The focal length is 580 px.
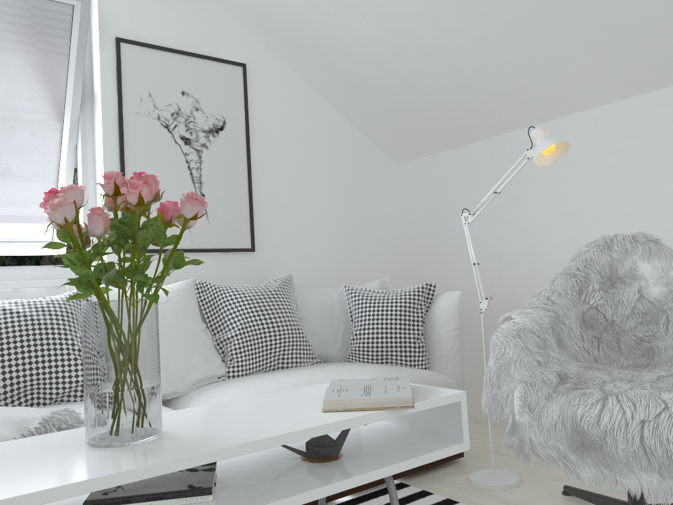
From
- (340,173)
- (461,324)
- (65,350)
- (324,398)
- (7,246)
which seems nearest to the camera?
(324,398)

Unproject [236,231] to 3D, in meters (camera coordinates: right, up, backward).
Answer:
(-0.55, 0.11, -3.20)

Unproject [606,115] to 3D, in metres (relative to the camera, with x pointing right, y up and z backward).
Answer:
(1.30, 0.66, -2.82)

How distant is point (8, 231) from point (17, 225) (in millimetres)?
48

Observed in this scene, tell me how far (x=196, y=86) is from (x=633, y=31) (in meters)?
2.10

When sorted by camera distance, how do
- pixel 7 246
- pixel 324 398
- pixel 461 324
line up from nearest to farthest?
pixel 324 398, pixel 461 324, pixel 7 246

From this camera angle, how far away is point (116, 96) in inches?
113

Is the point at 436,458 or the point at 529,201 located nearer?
the point at 436,458

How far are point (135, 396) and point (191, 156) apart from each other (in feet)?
6.67

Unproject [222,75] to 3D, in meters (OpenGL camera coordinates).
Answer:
(-0.63, 0.98, -3.22)

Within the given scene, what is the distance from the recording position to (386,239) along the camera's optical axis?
12.7ft

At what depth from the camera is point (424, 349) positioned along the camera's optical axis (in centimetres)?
268

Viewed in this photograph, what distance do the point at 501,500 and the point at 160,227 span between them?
161cm

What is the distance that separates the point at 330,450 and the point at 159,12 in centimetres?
252

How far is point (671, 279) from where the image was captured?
6.80 feet

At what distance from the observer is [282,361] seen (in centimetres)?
261

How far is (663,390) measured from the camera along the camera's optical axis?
5.46 feet

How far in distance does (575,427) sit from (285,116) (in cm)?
245

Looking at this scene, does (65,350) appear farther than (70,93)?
No

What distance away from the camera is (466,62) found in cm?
293

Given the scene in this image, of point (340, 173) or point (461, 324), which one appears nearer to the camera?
point (461, 324)

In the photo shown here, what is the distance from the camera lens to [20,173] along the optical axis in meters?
2.89

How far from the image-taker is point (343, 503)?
2.21 m
